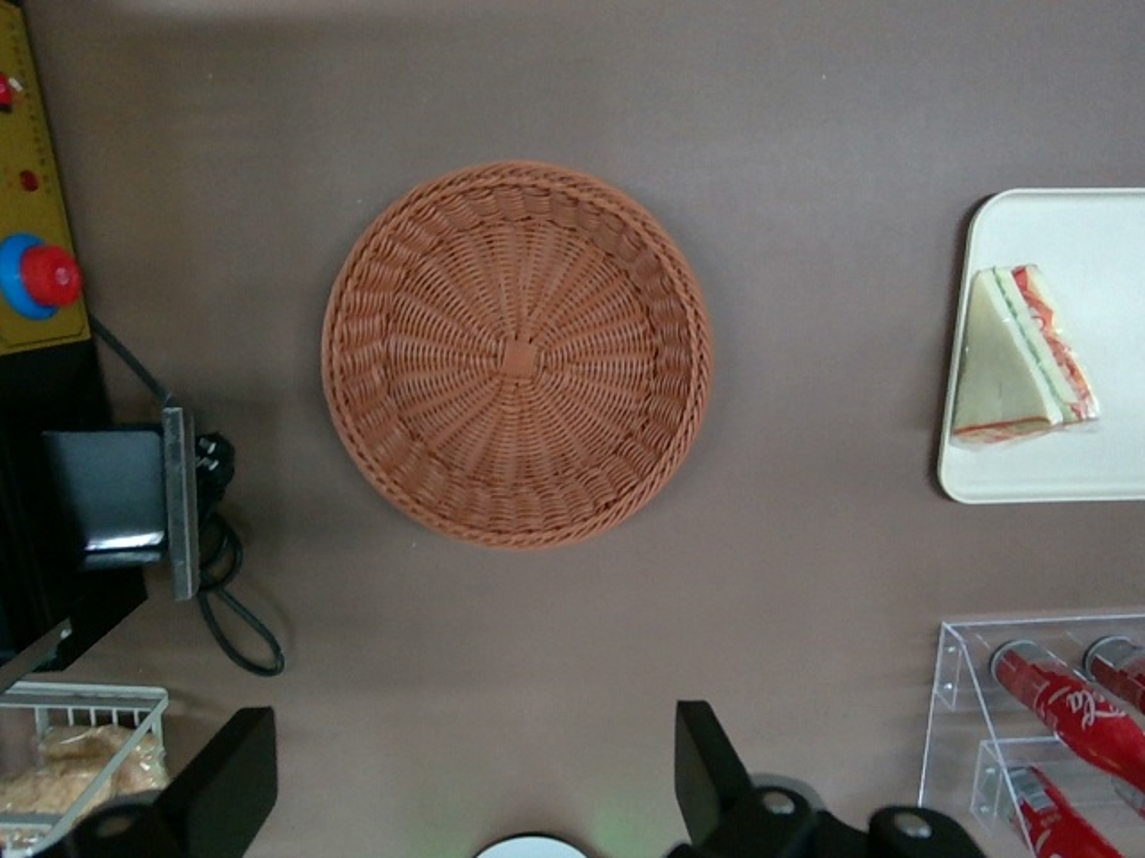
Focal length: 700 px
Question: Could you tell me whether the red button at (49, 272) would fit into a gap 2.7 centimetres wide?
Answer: No.

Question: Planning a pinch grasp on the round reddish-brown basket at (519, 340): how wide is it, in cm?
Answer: The round reddish-brown basket at (519, 340): about 29.5 centimetres.

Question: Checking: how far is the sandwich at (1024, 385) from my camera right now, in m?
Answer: The camera is 0.519 metres from the sandwich at (1024, 385).

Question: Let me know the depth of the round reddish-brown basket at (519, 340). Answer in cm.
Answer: Roughly 56.3 centimetres.

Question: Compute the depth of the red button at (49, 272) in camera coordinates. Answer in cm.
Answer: Roughly 49.1 centimetres.

